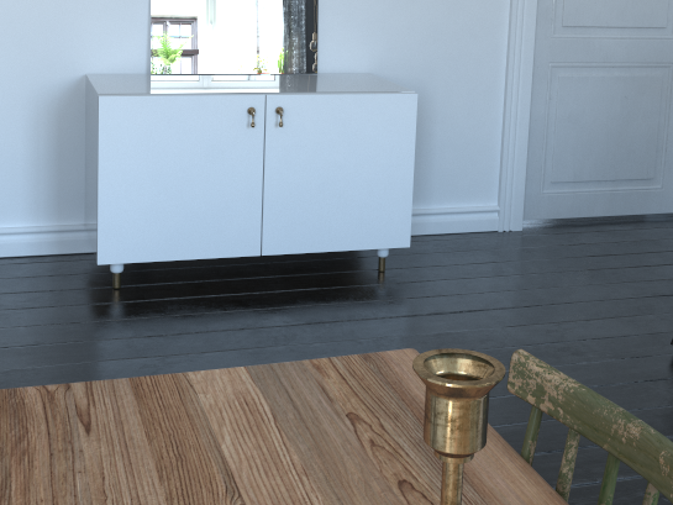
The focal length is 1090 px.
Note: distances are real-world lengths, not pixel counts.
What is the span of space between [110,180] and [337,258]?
1.08 metres

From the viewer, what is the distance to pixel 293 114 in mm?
4007

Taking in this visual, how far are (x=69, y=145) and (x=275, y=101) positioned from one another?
931mm

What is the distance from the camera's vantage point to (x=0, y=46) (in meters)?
4.16

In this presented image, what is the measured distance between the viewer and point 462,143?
16.0ft

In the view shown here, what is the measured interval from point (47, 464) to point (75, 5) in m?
3.19

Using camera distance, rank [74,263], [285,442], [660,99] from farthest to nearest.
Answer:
[660,99], [74,263], [285,442]

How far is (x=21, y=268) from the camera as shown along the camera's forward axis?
14.0 ft

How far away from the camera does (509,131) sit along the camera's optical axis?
4.90 m

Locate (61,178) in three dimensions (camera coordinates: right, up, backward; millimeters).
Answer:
(-1103, 298, -4376)

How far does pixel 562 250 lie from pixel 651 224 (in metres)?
0.72

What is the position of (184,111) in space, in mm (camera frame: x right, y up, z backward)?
(-546, 503, -3881)

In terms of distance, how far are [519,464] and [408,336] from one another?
7.81 feet

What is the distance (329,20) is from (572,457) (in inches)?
135

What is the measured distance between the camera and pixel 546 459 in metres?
2.93

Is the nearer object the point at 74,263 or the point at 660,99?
the point at 74,263

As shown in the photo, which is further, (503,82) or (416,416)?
(503,82)

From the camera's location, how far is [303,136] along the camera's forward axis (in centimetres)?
405

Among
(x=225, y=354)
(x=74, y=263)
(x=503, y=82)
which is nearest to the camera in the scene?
(x=225, y=354)

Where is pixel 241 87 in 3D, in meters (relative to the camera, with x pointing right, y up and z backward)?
(-0.74, 1.27, -8.34)

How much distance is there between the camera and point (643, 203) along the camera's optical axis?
5.32 meters

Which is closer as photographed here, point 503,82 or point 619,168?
point 503,82

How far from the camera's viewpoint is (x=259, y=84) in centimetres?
850
